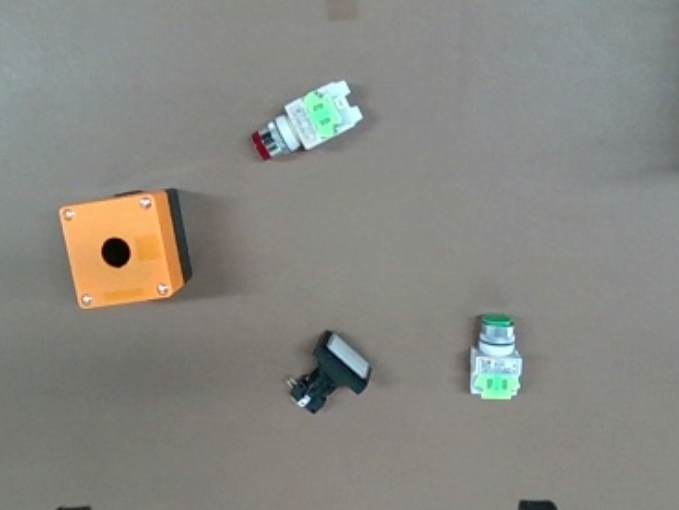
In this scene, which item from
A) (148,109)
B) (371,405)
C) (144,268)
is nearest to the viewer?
(144,268)

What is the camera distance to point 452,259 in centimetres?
58.0

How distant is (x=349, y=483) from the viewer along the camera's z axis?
619mm

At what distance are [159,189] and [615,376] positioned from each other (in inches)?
15.97

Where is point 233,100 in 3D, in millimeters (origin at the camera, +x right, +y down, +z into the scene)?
(-83, -121, 564)

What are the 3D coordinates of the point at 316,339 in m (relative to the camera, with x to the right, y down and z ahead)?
(-0.019, 0.070, 0.597)

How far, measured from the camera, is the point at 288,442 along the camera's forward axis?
61.4 cm

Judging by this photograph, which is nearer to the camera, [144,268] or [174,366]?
[144,268]

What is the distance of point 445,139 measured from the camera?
0.563 meters

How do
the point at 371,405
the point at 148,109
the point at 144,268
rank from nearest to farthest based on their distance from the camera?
the point at 144,268 → the point at 148,109 → the point at 371,405

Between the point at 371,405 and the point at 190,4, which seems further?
the point at 371,405

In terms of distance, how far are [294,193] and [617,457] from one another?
35.3 cm

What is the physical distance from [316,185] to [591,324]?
0.829ft

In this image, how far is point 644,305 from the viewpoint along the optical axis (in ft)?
1.903

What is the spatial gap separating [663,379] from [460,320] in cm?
17.8

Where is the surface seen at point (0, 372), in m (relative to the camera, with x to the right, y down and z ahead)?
(-0.287, 0.099, 0.612)

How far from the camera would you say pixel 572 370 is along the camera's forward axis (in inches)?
23.32

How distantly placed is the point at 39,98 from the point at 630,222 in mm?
482

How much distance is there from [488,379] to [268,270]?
19.7cm

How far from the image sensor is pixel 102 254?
52.8 cm

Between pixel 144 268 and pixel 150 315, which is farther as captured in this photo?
pixel 150 315

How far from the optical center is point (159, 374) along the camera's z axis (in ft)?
1.992

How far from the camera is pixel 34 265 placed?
594 millimetres
